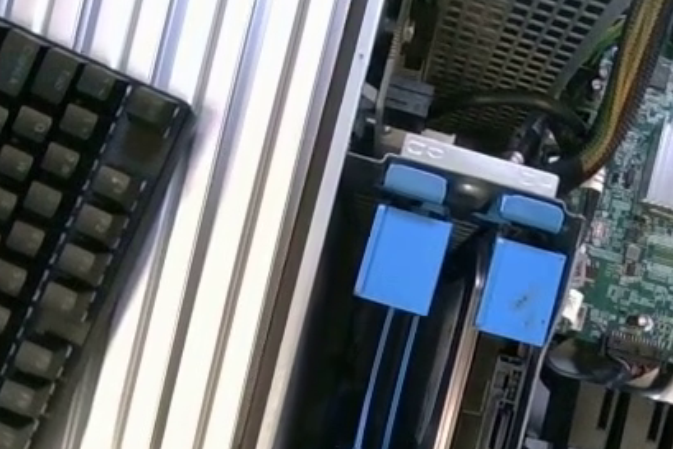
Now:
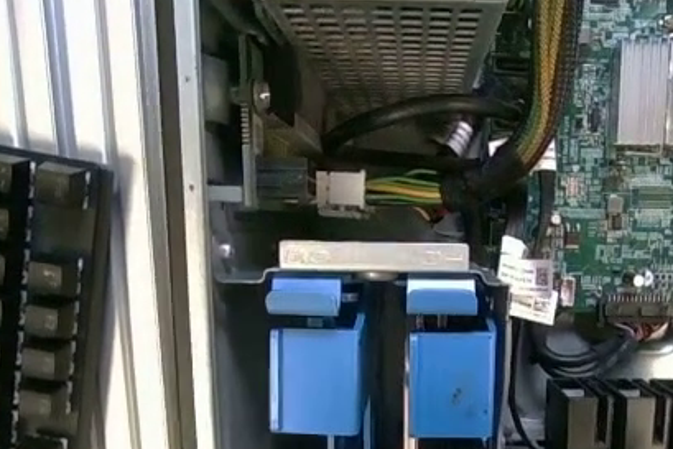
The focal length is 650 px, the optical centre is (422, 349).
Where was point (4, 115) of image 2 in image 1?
[110, 42]
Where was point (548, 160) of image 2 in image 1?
[597, 182]
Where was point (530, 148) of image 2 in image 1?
[592, 159]
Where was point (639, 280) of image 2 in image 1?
[642, 322]
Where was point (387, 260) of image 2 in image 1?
[491, 172]
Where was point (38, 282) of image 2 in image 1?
[102, 187]
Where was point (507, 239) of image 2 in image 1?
hidden
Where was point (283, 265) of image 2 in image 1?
[403, 154]
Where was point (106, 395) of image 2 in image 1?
[120, 319]
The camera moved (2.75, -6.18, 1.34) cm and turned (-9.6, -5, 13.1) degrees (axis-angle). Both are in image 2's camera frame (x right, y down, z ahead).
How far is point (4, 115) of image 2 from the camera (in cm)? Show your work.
Same point in image 1: (110, 42)
Lens distortion: small
Without the rotation = (110, 42) rotated by (9.6, 5, -13.1) degrees = (77, -6)
Shift in y = -6 − 115 = -121 px
Pixels from centre = -6 − 349 = -355 px
Depth = (focal length × move down − pixels from centre × move ahead) ÷ shift = (650 × (-6.18) − (-355) × 1.34) ÷ (-121) = (-4017 − (-475.7)) ÷ (-121) = -3541.3 ÷ (-121) = 29.3 cm
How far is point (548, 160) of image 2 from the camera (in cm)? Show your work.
Same point in image 1: (597, 182)
Lens distortion: small
Without the rotation = (597, 182) rotated by (9.6, 5, -13.1) degrees = (613, 7)
Shift in y = 7 − 160 = -153 px
Pixels from centre = 7 − 349 = -342 px
Depth = (focal length × move down − pixels from centre × move ahead) ÷ shift = (650 × (-6.18) − (-342) × 1.34) ÷ (-153) = (-4017 − (-458.28)) ÷ (-153) = -3558.72 ÷ (-153) = 23.3 cm
